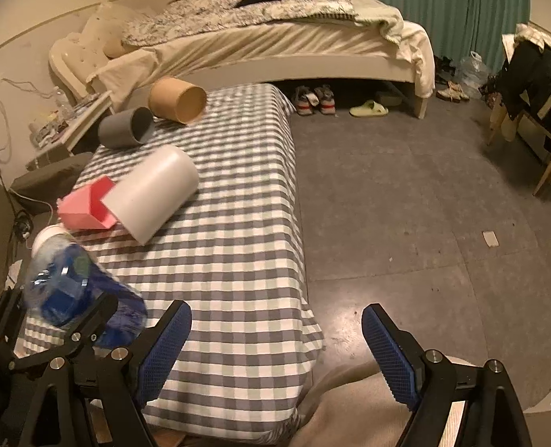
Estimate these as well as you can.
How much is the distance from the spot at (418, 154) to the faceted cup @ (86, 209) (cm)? roughly 127.3 cm
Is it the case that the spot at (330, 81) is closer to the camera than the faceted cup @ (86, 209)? nope
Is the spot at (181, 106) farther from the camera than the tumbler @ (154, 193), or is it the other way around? the spot at (181, 106)
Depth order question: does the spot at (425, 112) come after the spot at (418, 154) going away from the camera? yep
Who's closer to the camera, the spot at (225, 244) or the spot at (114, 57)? the spot at (225, 244)
